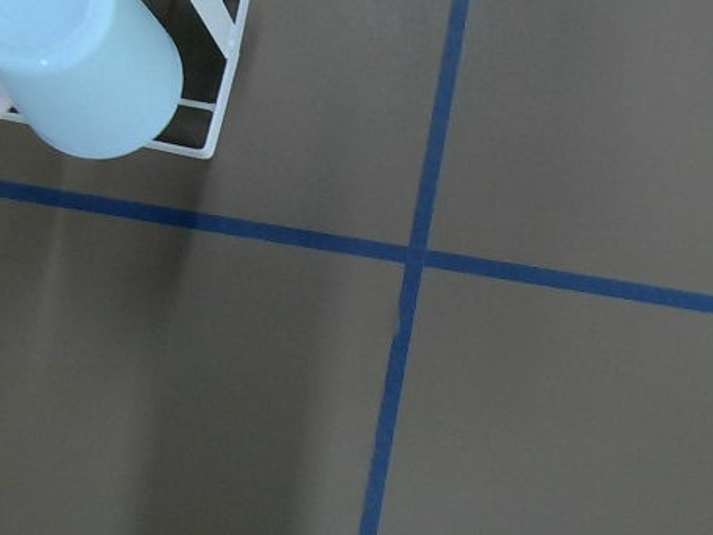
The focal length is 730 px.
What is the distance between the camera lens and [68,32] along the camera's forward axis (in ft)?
0.845

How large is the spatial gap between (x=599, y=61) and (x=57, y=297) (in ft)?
1.094

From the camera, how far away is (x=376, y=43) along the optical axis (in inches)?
16.37

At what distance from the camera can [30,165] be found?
419mm

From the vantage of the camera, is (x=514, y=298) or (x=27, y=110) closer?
(x=27, y=110)

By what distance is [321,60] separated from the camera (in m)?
0.416

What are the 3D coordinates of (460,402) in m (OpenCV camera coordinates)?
(0.057, 0.074, 0.396)

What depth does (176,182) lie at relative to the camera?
414 mm

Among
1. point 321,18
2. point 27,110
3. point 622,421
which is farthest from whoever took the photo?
point 321,18

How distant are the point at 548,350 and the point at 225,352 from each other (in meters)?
0.179

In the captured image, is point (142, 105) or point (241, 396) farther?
point (241, 396)

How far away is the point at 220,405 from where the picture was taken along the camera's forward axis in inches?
15.82

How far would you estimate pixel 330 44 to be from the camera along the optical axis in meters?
0.417

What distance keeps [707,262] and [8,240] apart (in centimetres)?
39.2

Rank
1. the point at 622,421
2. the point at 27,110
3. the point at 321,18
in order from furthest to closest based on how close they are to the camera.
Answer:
the point at 321,18
the point at 622,421
the point at 27,110

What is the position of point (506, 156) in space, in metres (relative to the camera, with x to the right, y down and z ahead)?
(0.085, -0.063, 0.408)

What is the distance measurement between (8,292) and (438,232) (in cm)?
24.4

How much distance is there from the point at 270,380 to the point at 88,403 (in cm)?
10.2

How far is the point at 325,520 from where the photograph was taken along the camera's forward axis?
39.3cm

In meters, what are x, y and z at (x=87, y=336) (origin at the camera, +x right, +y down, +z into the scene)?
(-0.150, 0.039, 0.408)

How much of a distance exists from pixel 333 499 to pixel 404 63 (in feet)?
0.810

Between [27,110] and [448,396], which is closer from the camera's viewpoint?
[27,110]

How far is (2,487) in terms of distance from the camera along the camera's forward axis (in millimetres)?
403
